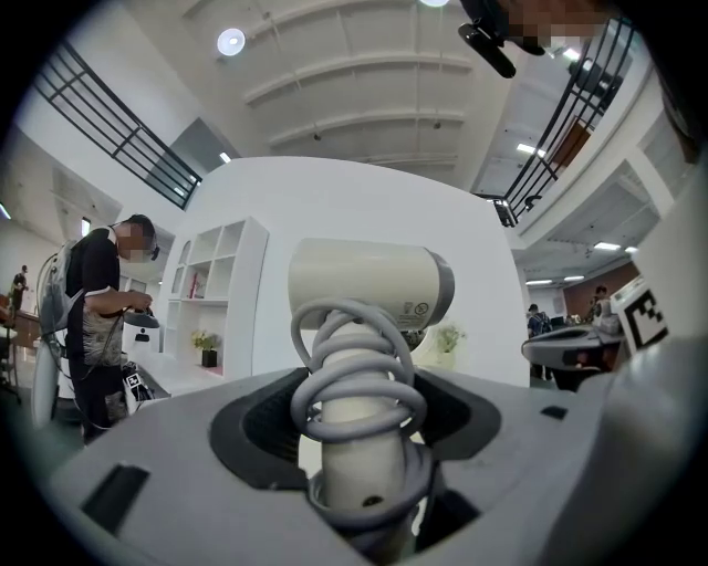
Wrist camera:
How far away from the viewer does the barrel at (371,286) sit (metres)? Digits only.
0.106
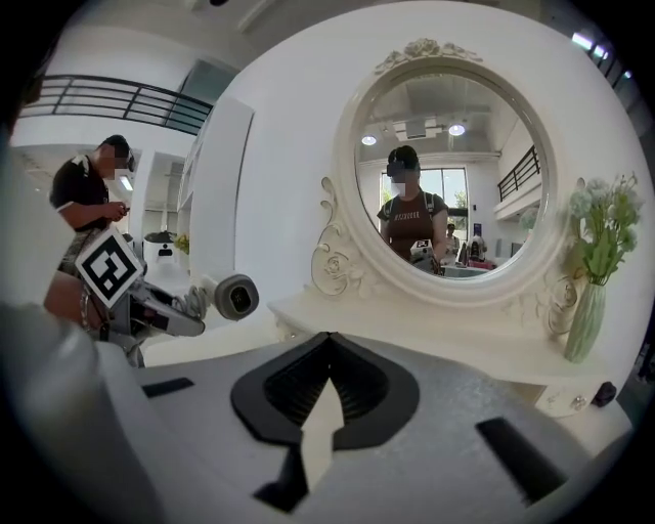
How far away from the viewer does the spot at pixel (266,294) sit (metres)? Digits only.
0.644
